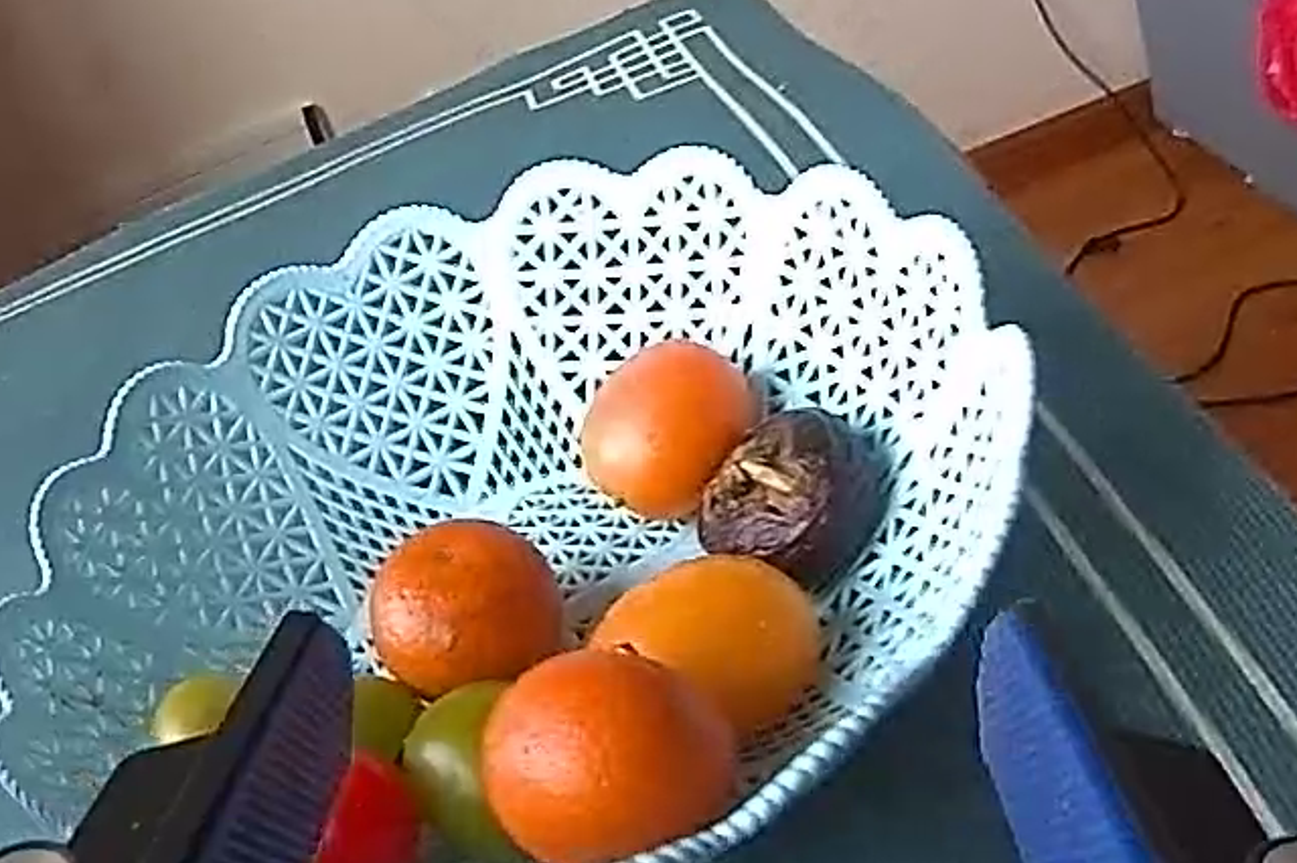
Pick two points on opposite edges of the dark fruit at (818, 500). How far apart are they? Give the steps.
True span ≈ 3.3 cm
Edge pixels: (720, 467), (875, 519)
Apparent span = √((875 - 720)² + (519 - 467)²) = 163 px
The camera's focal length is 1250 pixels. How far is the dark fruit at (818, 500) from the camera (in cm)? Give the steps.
Distance = focal length · true span / apparent span = 1250 · 3.3 / 163 = 25.3 cm
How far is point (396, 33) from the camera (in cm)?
148.6
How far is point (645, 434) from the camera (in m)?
0.271
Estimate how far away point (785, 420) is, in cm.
25.4
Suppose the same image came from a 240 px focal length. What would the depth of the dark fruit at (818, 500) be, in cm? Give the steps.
Distance = focal length · true span / apparent span = 240 · 3.3 / 163 = 4.9 cm
